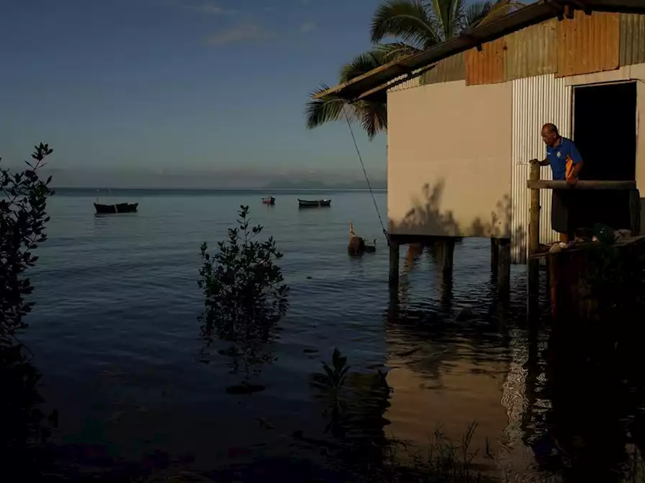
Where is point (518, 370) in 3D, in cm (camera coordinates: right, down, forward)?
(327, 216, 1131)

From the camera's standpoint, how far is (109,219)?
203 feet

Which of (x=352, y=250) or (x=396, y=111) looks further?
(x=352, y=250)

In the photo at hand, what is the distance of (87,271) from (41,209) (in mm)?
18271

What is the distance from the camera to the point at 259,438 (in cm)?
858

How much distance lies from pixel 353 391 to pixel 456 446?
2.64 metres

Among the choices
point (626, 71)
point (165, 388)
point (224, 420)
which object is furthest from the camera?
point (626, 71)

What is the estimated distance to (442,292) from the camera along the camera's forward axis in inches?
816

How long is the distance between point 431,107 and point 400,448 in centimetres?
1097

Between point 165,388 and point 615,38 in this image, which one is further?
point 615,38

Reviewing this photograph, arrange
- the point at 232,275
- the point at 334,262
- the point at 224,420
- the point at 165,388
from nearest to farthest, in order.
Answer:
the point at 224,420
the point at 165,388
the point at 232,275
the point at 334,262

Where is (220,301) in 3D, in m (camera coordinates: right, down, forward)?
(-2.51, 1.49, 17.06)

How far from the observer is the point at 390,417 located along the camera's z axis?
30.1ft

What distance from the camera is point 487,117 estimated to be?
1617 centimetres

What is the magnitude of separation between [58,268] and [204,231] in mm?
23424

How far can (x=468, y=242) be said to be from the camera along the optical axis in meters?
41.2

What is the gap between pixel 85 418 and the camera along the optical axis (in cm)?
955

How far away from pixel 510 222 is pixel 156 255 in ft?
69.3

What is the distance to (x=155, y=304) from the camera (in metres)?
19.3

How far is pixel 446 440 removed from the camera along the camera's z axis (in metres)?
8.22

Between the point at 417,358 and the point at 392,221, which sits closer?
the point at 417,358

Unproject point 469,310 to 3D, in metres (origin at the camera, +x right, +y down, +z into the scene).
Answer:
(3.62, 1.71, 16.75)

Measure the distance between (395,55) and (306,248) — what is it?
37.2ft
